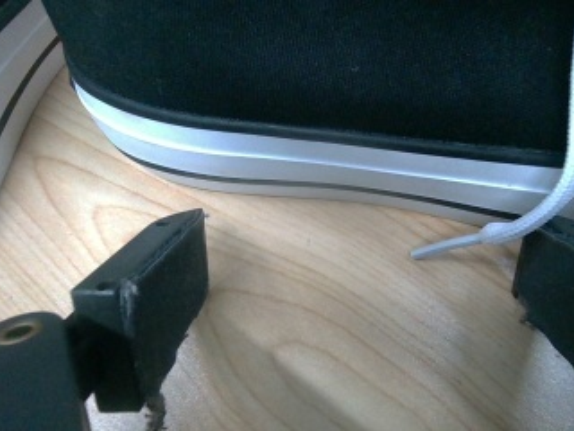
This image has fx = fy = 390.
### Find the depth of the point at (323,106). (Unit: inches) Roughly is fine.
Roughly 3 inches

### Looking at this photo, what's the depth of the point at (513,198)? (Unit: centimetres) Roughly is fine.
Roughly 7 centimetres

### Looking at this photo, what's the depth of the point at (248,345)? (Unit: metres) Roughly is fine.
Roughly 0.10 metres

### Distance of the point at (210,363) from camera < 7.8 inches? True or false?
True

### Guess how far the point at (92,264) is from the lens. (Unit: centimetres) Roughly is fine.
Roughly 11 centimetres

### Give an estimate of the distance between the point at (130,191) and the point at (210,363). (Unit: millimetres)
Roughly 58 millimetres

